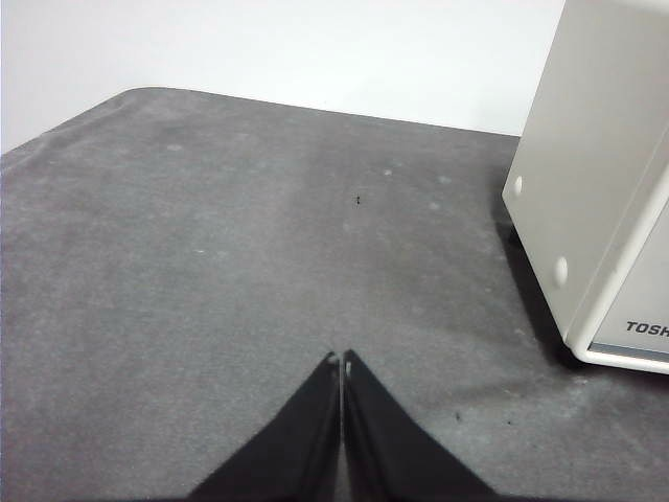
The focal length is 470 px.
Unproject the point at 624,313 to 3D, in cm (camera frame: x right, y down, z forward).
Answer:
(14.7, 3.2, 24.8)

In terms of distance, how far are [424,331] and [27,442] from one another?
220 millimetres

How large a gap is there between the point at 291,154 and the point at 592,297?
36.5 centimetres

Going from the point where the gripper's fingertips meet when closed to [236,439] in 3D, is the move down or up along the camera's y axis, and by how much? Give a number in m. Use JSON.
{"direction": "down", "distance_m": 0.060}

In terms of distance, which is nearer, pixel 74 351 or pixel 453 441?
pixel 453 441

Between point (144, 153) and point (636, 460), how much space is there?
0.476m

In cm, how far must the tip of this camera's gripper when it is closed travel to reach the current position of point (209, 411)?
14.4

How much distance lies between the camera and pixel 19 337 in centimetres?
26.5

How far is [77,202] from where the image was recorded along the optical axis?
39.2cm

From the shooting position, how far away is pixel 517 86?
0.643 metres

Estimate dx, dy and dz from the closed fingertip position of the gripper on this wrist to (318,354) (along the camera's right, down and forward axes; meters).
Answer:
(-0.015, 0.031, 0.157)

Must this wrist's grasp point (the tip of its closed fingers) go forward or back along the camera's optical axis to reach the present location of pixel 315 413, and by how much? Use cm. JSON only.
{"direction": "back", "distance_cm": 3.6}

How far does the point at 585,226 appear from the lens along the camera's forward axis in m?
0.267

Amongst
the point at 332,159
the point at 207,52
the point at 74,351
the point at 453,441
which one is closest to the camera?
the point at 453,441

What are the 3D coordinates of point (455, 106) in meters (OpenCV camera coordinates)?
(0.156, -0.202, 0.660)

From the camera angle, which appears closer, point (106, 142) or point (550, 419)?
point (550, 419)

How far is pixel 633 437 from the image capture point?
256mm

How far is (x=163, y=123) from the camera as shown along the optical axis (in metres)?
0.567

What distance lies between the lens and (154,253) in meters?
0.345

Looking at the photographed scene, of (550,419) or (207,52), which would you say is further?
(207,52)

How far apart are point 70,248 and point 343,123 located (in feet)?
1.309

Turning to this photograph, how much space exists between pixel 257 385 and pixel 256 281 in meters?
0.092

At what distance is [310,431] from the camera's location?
0.082 metres

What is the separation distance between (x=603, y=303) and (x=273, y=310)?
19.0 cm

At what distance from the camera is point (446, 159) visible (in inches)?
22.61

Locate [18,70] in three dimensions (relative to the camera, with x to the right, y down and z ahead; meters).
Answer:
(-0.451, -0.252, 0.660)

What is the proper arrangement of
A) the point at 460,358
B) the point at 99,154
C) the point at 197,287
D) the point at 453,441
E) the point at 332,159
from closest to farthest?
1. the point at 453,441
2. the point at 460,358
3. the point at 197,287
4. the point at 99,154
5. the point at 332,159
